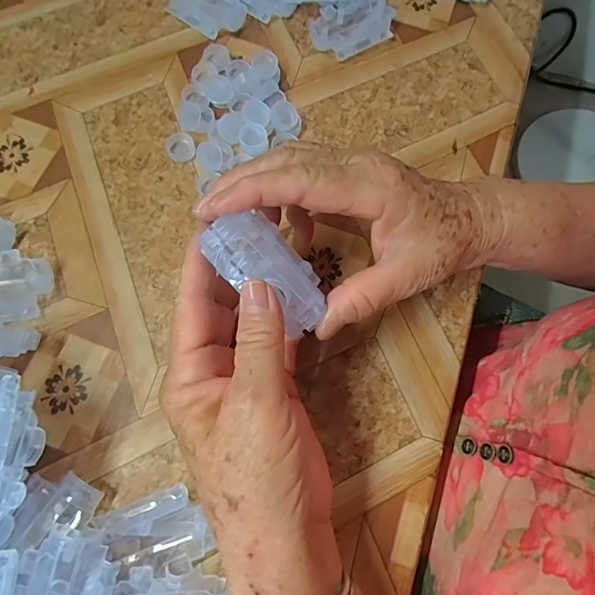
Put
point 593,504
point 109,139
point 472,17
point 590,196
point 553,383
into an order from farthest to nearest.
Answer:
point 472,17 → point 109,139 → point 590,196 → point 553,383 → point 593,504

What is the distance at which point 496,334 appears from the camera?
0.422m

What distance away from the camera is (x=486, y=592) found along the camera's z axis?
213 mm

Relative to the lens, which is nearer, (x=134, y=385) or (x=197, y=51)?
(x=134, y=385)

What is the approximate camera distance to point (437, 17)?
1.246ft

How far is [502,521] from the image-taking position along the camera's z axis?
234mm

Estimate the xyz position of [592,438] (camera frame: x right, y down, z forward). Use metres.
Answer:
(0.141, 0.067, 0.211)

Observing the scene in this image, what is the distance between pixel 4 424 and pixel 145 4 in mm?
353

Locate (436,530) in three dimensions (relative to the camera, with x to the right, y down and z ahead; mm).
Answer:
(87, 146, 274)

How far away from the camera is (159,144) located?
0.327 meters

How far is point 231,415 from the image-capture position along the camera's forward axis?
0.175 meters

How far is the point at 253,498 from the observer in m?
0.169

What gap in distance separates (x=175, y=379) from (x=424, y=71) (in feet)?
1.032

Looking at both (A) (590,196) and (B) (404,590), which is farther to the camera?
(A) (590,196)

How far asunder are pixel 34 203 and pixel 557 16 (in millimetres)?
1592

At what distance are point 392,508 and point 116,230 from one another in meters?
0.250

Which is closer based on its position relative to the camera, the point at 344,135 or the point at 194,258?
the point at 194,258

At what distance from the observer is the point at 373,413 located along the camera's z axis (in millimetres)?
266

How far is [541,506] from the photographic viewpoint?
0.218 m

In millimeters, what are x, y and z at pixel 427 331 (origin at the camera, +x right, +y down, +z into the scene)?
(84, 22, 282)

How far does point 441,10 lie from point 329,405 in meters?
0.352

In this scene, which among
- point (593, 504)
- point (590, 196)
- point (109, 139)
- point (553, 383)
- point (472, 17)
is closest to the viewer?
point (593, 504)

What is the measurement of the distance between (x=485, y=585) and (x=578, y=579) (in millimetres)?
45
